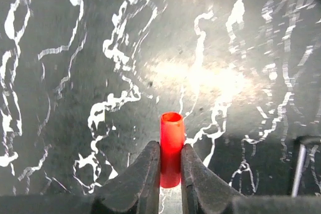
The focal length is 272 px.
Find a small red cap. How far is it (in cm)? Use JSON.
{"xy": [171, 126], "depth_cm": 13.0}
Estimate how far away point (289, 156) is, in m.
0.328
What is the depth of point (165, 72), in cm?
30.0
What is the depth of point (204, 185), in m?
0.087
